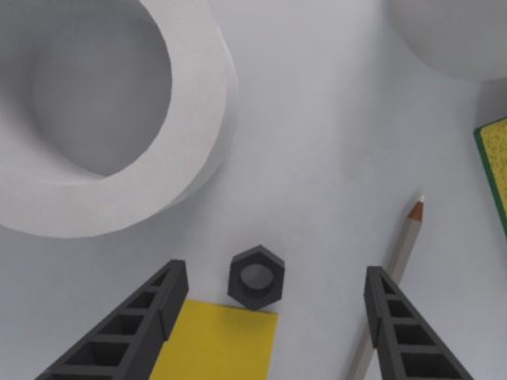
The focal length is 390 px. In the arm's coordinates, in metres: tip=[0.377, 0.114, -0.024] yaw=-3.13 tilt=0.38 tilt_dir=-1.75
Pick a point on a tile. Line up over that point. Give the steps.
Tile: at (217, 344)
Spot straight below the gripper: (275, 250)
Gap right in the image ≈ -0.029 m
Gap up in the image ≈ -0.049 m
Image right, in the arm's axes = (cos(yaw), sin(yaw)) = (cos(-3.13), sin(-3.13)) = (-1.000, -0.012)
Image up, in the arm's axes = (-sin(yaw), cos(yaw)) = (0.012, -1.000)
Move = gap right × image right + gap up × image up = -0.029 × (-1.000, -0.012) + (-0.049) × (0.012, -1.000) = (0.028, 0.049) m
New position = tip + move = (0.377, 0.114) + (0.028, 0.049) = (0.405, 0.163) m
Length of the move = √(0.028² + 0.049²) = 0.056 m
Lined up already (within 0.02 m)? 0.056 ≥ 0.02, so no
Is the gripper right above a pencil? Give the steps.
Pencil: at (395, 272)
Spot straight below the gripper: (275, 250)
Gap right in the image ≈ 0.059 m
Gap up in the image ≈ -0.009 m
Image right, in the arm's axes = (cos(yaw), sin(yaw)) = (cos(-3.13), sin(-3.13)) = (-1.000, -0.012)
Image up, in the arm's axes = (-sin(yaw), cos(yaw)) = (0.012, -1.000)
Move = gap right × image right + gap up × image up = 0.059 × (-1.000, -0.012) + (-0.009) × (0.012, -1.000) = (-0.059, 0.008) m
New position = tip + move = (0.377, 0.114) + (-0.059, 0.008) = (0.318, 0.122) m
Length of the move = √((-0.059)² + 0.008²) = 0.060 m
Lined up (within 0.02 m)? 0.060 ≥ 0.02, so no
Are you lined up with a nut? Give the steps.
Nut: at (254, 295)
Spot straight below the gripper: (275, 250)
Gap right in the image ≈ -0.010 m
Gap up in the image ≈ -0.020 m
Image right, in the arm's axes = (cos(yaw), sin(yaw)) = (cos(-3.13), sin(-3.13)) = (-1.000, -0.012)
Image up, in the arm's axes = (-sin(yaw), cos(yaw)) = (0.012, -1.000)
Move = gap right × image right + gap up × image up = -0.010 × (-1.000, -0.012) + (-0.020) × (0.012, -1.000) = (0.010, 0.020) m
New position = tip + move = (0.377, 0.114) + (0.010, 0.020) = (0.387, 0.134) m
Length of the move = √(0.010² + 0.020²) = 0.022 m
Lined up (within 0.02 m)? 0.022 ≥ 0.02, so no
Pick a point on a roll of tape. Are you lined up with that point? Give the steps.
Roll of tape: at (26, 159)
Spot straight below the gripper: (275, 250)
Gap right in the image ≈ -0.101 m
Gap up in the image ≈ 0.042 m
Image right, in the arm's axes = (cos(yaw), sin(yaw)) = (cos(-3.13), sin(-3.13)) = (-1.000, -0.012)
Image up, in the arm's axes = (-sin(yaw), cos(yaw)) = (0.012, -1.000)
Move = gap right × image right + gap up × image up = -0.101 × (-1.000, -0.012) + 0.042 × (0.012, -1.000) = (0.102, -0.041) m
New position = tip + move = (0.377, 0.114) + (0.102, -0.041) = (0.479, 0.073) m
Length of the move = √(0.102² + (-0.041)²) = 0.110 m
Lined up (within 0.02 m)? 0.110 ≥ 0.02, so no
